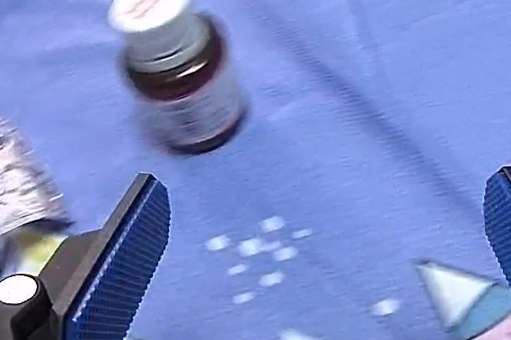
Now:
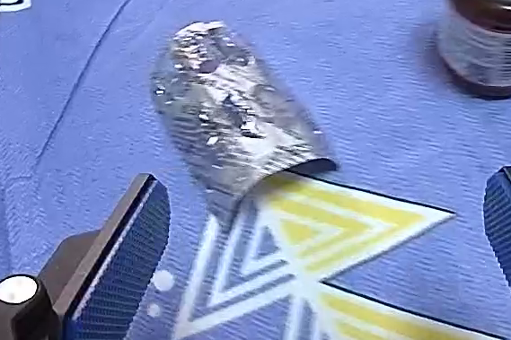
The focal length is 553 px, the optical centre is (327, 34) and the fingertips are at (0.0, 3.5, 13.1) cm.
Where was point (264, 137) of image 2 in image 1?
[7, 204]
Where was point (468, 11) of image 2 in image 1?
[144, 87]
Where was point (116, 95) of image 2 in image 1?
out of view
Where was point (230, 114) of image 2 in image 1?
out of view
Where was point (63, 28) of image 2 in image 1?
out of view
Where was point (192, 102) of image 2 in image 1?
out of view
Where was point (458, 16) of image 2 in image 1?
[140, 92]
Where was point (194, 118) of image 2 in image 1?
out of view
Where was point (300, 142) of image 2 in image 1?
[34, 205]
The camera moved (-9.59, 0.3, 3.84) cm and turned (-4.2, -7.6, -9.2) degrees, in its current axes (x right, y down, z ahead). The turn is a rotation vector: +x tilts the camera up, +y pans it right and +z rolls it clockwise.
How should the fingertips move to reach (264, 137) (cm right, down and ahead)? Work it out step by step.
Same point in image 1: (7, 204)
Lens distortion: too large to triangulate
Estimated depth ≈ 17.8 cm
Right of the camera = (x - centre x) × depth / focal length = (264 - 327) × 17.8 / 553 = -2.0 cm
Down from the camera = (y - centre y) × depth / focal length = (137 - 34) × 17.8 / 553 = 3.3 cm
From the fingertips = (right, down, depth) - fingertips = (-2.0, 3.3, 17.8) - (0.0, 3.5, 13.1) = (-2.0, -0.2, 4.7) cm
Between the fingers? no
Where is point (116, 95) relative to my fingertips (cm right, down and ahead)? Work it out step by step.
Same point in image 1: out of view, so can't triangulate
Estimated depth ≈ 22.4 cm
Right of the camera ≈ -9.1 cm
Down from the camera ≈ 2.6 cm
From the fingertips = (right, down, depth) - fingertips = (-9.1, 2.6, 22.4) - (0.0, 3.5, 13.1) = (-9.1, -0.9, 9.3) cm
Between the fingers? no
